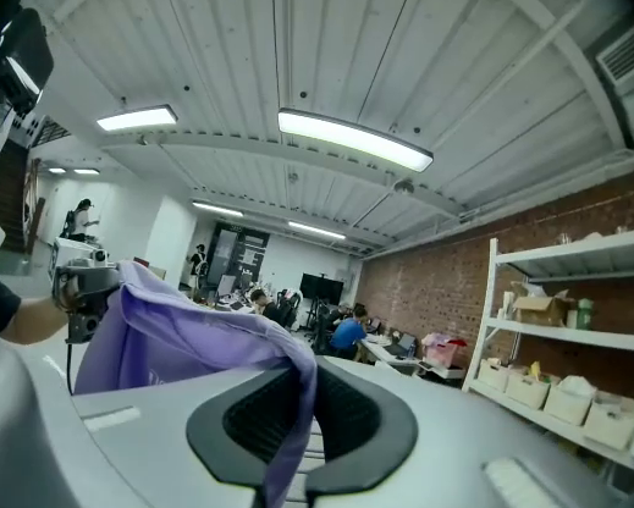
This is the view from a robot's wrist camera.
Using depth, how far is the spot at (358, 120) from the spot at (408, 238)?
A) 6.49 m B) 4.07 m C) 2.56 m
C)
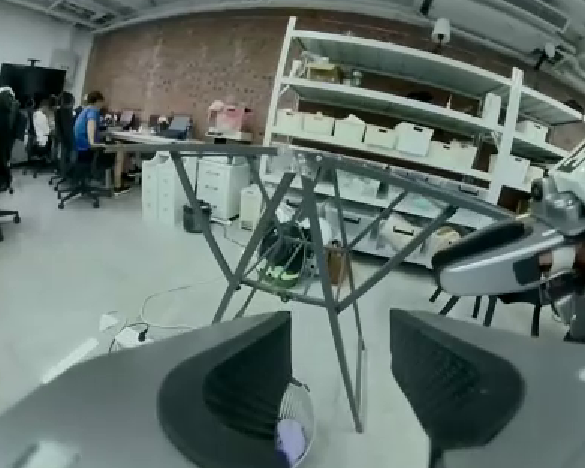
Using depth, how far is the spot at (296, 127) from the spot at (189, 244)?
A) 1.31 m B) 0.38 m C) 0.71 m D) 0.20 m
A)
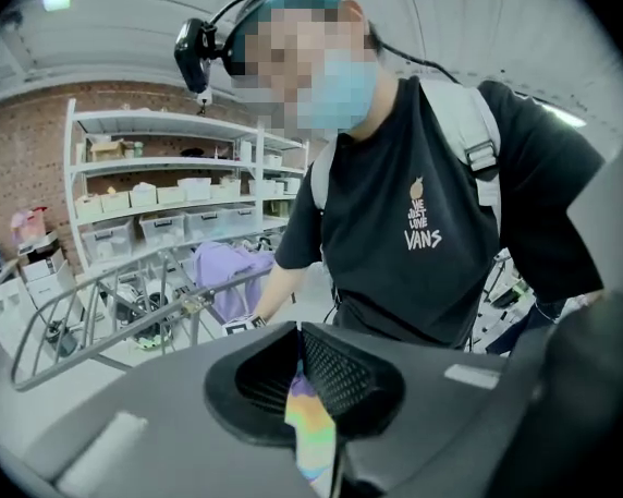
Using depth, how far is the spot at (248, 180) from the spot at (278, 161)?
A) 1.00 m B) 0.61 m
B)
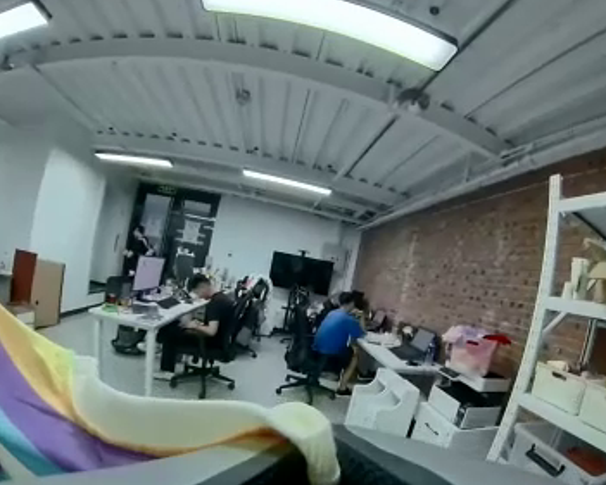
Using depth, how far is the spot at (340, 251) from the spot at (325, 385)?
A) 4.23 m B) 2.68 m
B)
